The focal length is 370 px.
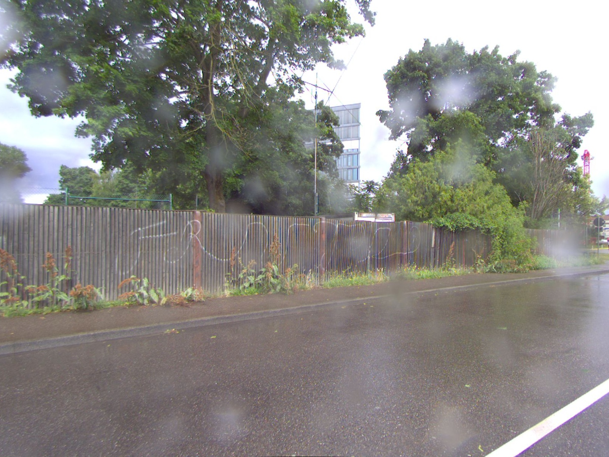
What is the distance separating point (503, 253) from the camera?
57.1ft

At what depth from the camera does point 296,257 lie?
1112 centimetres

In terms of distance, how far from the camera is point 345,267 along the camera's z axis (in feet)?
40.3

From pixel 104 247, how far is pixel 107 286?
2.72ft

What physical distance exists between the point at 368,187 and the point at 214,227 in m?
26.1

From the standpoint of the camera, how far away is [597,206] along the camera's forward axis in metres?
36.7

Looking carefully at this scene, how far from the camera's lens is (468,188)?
19.3 metres

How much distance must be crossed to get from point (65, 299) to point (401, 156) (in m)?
20.5

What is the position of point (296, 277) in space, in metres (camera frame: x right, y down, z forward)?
(-0.25, 1.39, 11.14)

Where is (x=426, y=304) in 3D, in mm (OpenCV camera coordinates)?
(4737, 2858, 14579)

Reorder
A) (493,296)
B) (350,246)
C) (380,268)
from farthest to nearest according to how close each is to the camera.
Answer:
1. (493,296)
2. (380,268)
3. (350,246)

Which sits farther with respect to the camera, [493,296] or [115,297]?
[493,296]

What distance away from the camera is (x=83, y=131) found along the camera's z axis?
1311 centimetres

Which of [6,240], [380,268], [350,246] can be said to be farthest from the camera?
[380,268]

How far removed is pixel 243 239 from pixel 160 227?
2.17 metres

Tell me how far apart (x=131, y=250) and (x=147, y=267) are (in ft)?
1.69

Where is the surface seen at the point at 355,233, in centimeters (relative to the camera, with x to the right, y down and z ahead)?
(170, 15, 1245)

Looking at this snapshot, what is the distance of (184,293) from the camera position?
27.6 ft

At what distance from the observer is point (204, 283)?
31.2ft

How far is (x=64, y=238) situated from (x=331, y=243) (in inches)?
282

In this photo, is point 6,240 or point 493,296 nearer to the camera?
point 6,240

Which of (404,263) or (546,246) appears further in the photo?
(546,246)

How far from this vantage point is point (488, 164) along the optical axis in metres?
23.1
